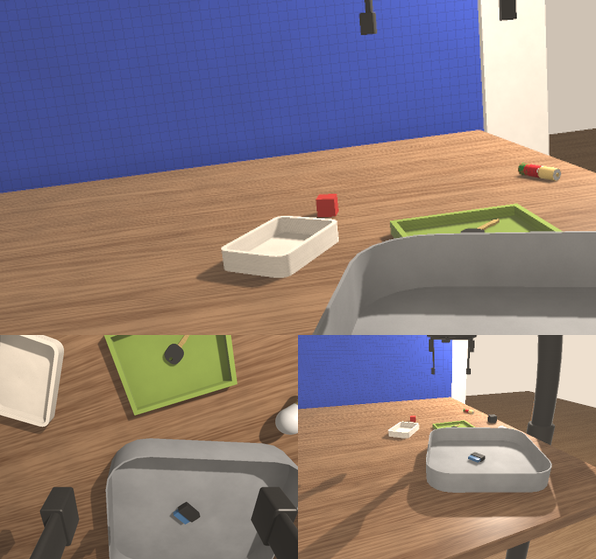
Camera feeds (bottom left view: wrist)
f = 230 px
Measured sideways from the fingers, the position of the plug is 5 cm to the right.
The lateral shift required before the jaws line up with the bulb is 16 cm to the right.
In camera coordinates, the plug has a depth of 37 cm.
